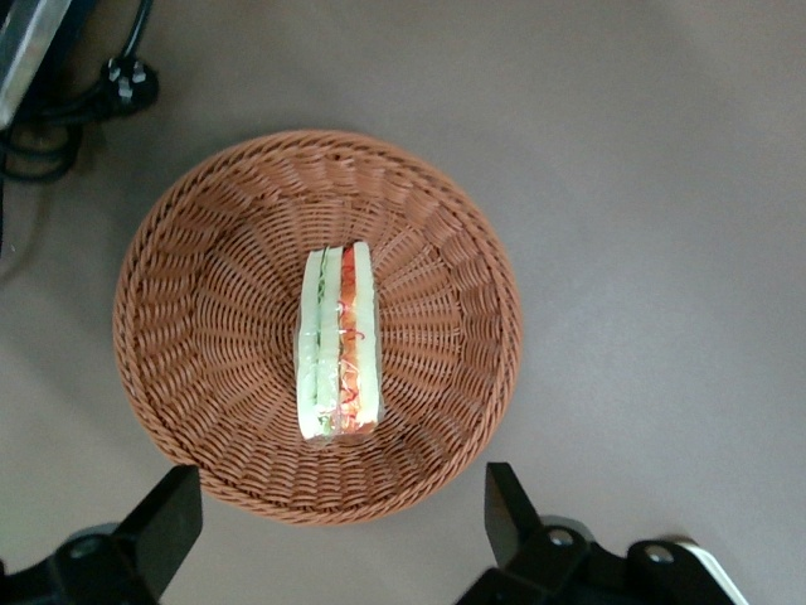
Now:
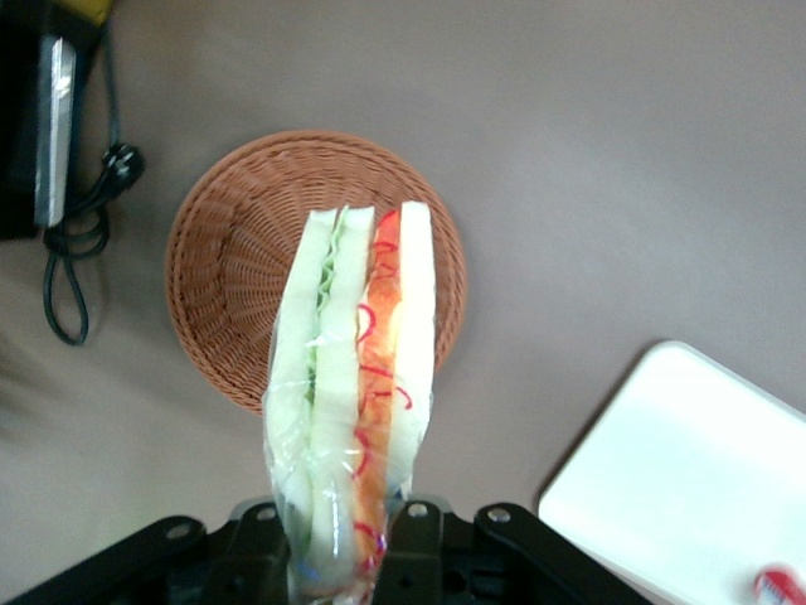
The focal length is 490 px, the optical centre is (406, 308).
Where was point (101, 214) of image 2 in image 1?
[72, 136]
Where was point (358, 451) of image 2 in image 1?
moved
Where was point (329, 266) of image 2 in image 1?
moved
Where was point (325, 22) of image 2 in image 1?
[458, 23]
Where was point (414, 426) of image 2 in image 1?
moved
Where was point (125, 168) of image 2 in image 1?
[128, 91]
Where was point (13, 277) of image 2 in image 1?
out of view
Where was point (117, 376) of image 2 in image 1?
[10, 344]
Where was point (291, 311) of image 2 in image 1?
moved
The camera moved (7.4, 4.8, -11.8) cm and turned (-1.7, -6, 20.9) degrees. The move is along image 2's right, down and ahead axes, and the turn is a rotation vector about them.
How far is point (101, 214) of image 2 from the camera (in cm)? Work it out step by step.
Match in image 1: (72, 136)
Lens distortion: small
Without the rotation = (72, 136) rotated by (1.7, 6, -20.9) degrees = (101, 246)
Shift in y = 246 - 214 = 32 px
Pixels from centre = 246 - 308 = -62 px
Depth = (focal length * move down - pixels from centre * move ahead) / shift = (490 * 4.8 - (-62) * (-11.8)) / 32 = (2352 - 731.6) / 32 = 1620.4 / 32 = 50.6 cm
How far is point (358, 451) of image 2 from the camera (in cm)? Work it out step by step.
Match in image 1: it moved, so can't triangulate
Depth: about 13.2 cm
